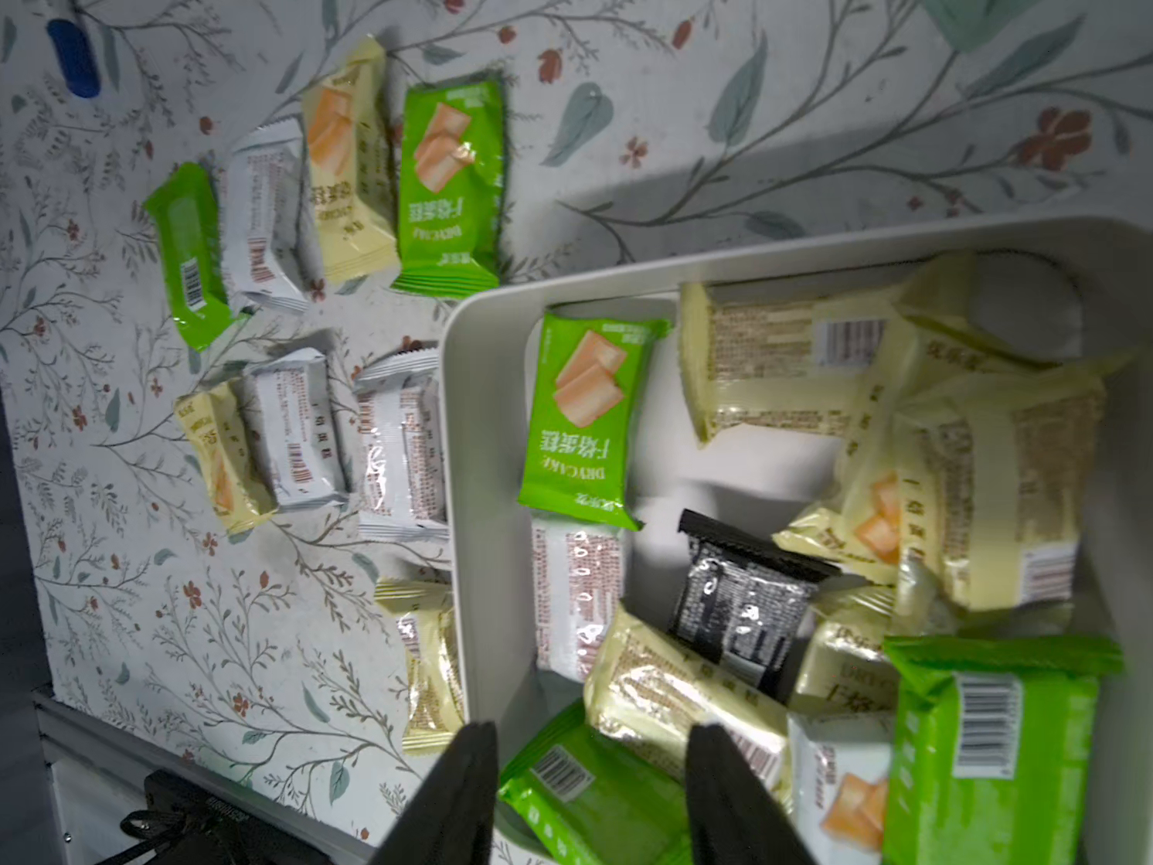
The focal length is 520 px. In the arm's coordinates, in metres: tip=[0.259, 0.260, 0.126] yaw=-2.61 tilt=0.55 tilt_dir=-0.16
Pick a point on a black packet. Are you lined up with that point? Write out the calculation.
Black packet: pixel (749, 584)
Where the gripper would land: (714, 581)
Gap right in the picture: about 0.011 m
Gap up in the picture: about 0.001 m
Picture right, in the arm's axes = (cos(yaw), sin(yaw)) = (cos(-2.61), sin(-2.61)) = (-0.862, -0.507)
Picture up, in the arm's axes = (-sin(yaw), cos(yaw)) = (0.507, -0.862)
Move = gap right * picture right + gap up * picture up = 0.011 * (-0.862, -0.507) + 0.001 * (0.507, -0.862) = (-0.009, -0.006) m
Target = tip + move = (0.259, 0.260) + (-0.009, -0.006) = (0.250, 0.254) m
Distance to move = sqrt((-0.009)^2 + (-0.006)^2) = 0.011 m
Lined up (within 0.02 m)? 0.011 < 0.02, so yes
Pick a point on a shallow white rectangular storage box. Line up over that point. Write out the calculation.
Shallow white rectangular storage box: pixel (1125, 304)
Where the gripper would land: (714, 581)
Gap right in the picture: about 0.096 m
Gap up in the picture: about 0.082 m
Picture right, in the arm's axes = (cos(yaw), sin(yaw)) = (cos(-2.61), sin(-2.61)) = (-0.862, -0.507)
Picture up, in the arm's axes = (-sin(yaw), cos(yaw)) = (0.507, -0.862)
Move = gap right * picture right + gap up * picture up = 0.096 * (-0.862, -0.507) + 0.082 * (0.507, -0.862) = (-0.041, -0.119) m
Target = tip + move = (0.259, 0.260) + (-0.041, -0.119) = (0.218, 0.141) m
Distance to move = sqrt((-0.041)^2 + (-0.119)^2) = 0.126 m
Lined up to begin with (within 0.02 m)? 0.126 >= 0.02, so no
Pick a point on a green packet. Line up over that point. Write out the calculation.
Green packet: pixel (600, 806)
Where the gripper would land: (714, 581)
Gap right in the picture: about -0.030 m
Gap up in the picture: about -0.069 m
Picture right, in the arm's axes = (cos(yaw), sin(yaw)) = (cos(-2.61), sin(-2.61)) = (-0.862, -0.507)
Picture up, in the arm's axes = (-sin(yaw), cos(yaw)) = (0.507, -0.862)
Move = gap right * picture right + gap up * picture up = -0.030 * (-0.862, -0.507) + (-0.069) * (0.507, -0.862) = (-0.009, 0.075) m
Target = tip + move = (0.259, 0.260) + (-0.009, 0.075) = (0.250, 0.335) m
Distance to move = sqrt((-0.009)^2 + 0.075^2) = 0.076 m
Lined up to begin with (within 0.02 m)? 0.076 >= 0.02, so no
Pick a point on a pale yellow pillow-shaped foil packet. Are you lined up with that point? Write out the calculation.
Pale yellow pillow-shaped foil packet: pixel (342, 101)
Where the gripper would land: (714, 581)
Gap right in the picture: about -0.168 m
Gap up in the picture: about 0.176 m
Picture right, in the arm's axes = (cos(yaw), sin(yaw)) = (cos(-2.61), sin(-2.61)) = (-0.862, -0.507)
Picture up, in the arm's axes = (-sin(yaw), cos(yaw)) = (0.507, -0.862)
Move = gap right * picture right + gap up * picture up = -0.168 * (-0.862, -0.507) + 0.176 * (0.507, -0.862) = (0.234, -0.067) m
Target = tip + move = (0.259, 0.260) + (0.234, -0.067) = (0.493, 0.193) m
Distance to move = sqrt(0.234^2 + (-0.067)^2) = 0.243 m
Lined up (within 0.02 m)? 0.243 >= 0.02, so no
